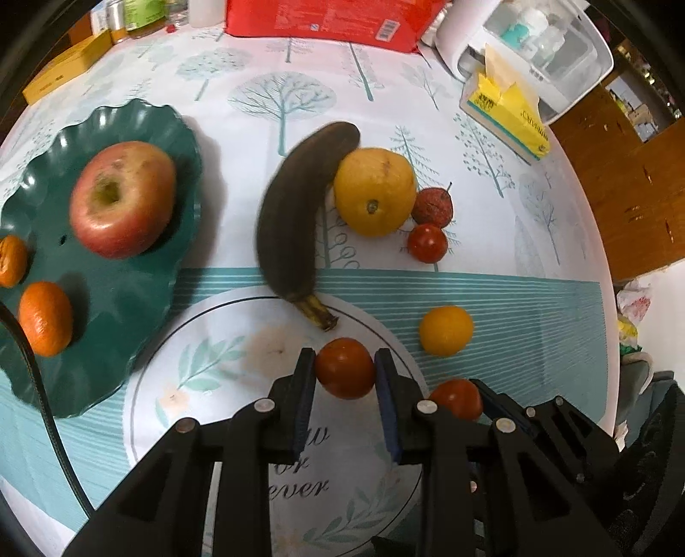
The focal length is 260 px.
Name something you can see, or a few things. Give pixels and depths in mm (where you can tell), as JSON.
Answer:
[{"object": "red tomato", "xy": [344, 366], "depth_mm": 109}, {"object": "apple", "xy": [121, 198]}, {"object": "lychee", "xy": [433, 207], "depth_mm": 168}, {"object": "small tomato", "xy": [426, 244], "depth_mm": 162}, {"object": "dark banana", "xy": [294, 223], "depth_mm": 134}, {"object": "big yellow fruit", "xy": [374, 191], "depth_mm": 135}]

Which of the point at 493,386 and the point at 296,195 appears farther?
the point at 493,386

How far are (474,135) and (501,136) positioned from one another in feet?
0.202

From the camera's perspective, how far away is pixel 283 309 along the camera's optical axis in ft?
0.489

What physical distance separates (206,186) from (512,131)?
36.0cm

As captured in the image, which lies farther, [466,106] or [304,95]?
[466,106]

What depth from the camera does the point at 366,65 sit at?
23.5cm

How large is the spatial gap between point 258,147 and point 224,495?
0.202 m

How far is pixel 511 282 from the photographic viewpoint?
20.6 cm

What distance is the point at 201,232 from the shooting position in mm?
145

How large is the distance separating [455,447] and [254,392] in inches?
4.35

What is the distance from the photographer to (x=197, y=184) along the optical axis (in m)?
0.124

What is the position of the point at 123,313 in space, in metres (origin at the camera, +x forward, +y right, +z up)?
(0.110, -0.122, -0.013)

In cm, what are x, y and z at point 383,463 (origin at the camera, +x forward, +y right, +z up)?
(14.2, 2.7, -11.1)

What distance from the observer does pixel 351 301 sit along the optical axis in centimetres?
16.1

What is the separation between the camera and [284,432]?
71 mm

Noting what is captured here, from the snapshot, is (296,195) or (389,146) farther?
(389,146)

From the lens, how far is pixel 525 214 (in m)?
0.239
